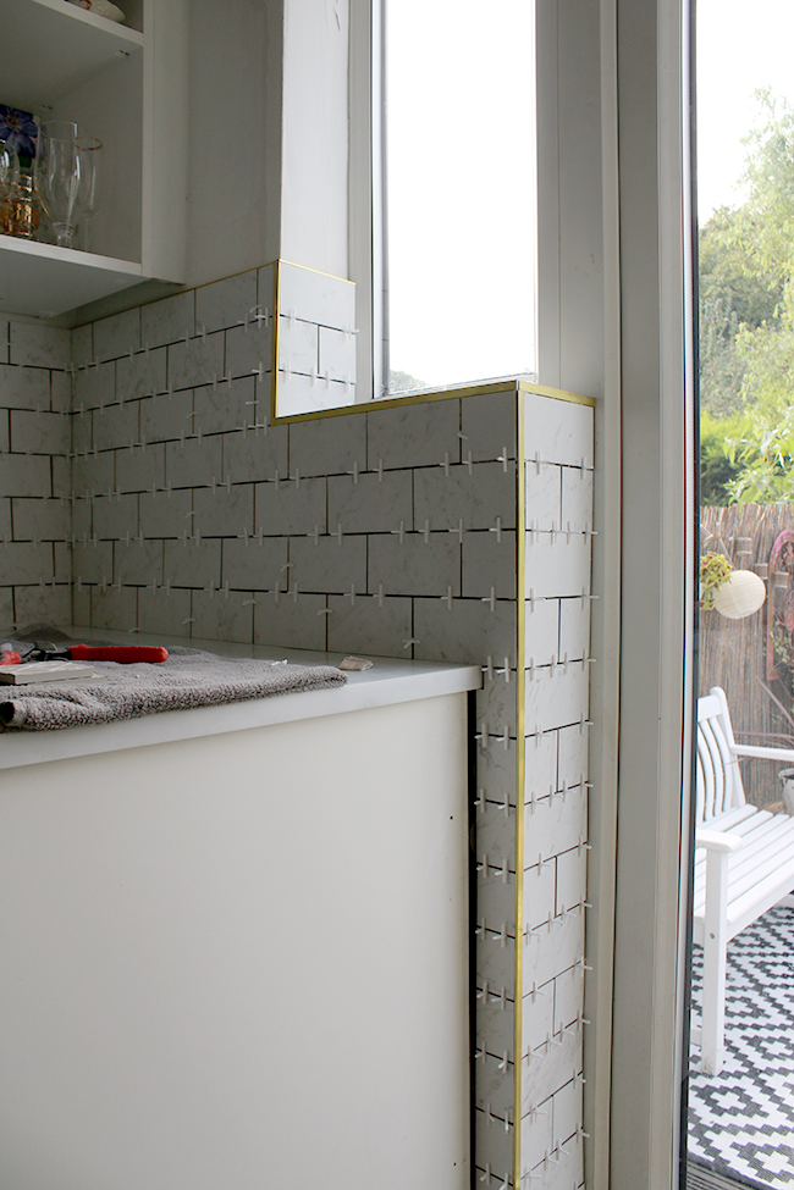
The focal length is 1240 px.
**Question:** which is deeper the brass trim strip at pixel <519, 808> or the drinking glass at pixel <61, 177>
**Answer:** The drinking glass.

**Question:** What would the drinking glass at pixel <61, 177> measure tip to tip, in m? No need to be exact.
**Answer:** 0.2 meters.

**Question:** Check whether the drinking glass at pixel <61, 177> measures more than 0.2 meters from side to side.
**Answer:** No.

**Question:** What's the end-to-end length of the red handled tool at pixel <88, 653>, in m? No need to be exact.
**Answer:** 0.2 meters.

